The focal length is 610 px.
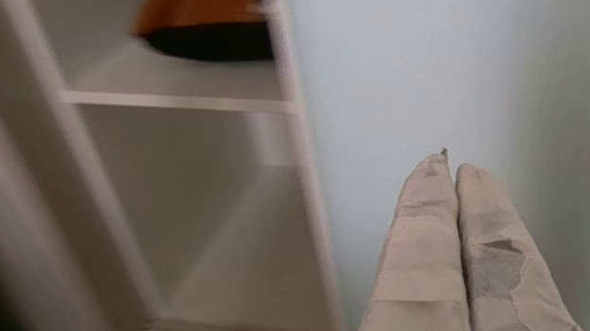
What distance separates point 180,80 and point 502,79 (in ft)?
1.62

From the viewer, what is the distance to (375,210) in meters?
0.72

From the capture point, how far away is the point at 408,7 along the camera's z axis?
1.849 feet

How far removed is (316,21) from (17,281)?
703mm

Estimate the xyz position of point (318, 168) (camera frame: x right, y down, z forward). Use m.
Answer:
(0.030, 0.005, 0.713)

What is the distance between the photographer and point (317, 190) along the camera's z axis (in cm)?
72.6

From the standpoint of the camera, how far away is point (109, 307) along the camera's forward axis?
1068 mm

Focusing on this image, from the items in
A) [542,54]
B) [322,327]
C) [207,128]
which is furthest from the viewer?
[207,128]

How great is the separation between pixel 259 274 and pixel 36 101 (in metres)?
0.52

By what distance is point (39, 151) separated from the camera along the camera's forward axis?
0.92 m

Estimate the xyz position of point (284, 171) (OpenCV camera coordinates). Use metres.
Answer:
(-0.021, 0.017, 1.480)

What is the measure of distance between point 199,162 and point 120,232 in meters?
0.24

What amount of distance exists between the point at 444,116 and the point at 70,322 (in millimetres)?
768

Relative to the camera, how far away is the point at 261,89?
84.6cm

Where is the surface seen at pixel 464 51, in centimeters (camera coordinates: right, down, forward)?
(16.2, -10.9, 56.6)

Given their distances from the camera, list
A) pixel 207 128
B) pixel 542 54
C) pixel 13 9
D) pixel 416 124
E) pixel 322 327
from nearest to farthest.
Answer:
1. pixel 542 54
2. pixel 416 124
3. pixel 13 9
4. pixel 322 327
5. pixel 207 128

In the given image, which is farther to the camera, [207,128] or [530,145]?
[207,128]

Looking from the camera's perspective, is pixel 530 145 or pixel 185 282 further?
pixel 185 282

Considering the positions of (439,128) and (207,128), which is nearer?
(439,128)

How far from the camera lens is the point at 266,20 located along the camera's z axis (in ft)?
2.73

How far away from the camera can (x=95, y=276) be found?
103.7 cm

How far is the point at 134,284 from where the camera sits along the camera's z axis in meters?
1.13

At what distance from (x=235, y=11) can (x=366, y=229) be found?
350mm
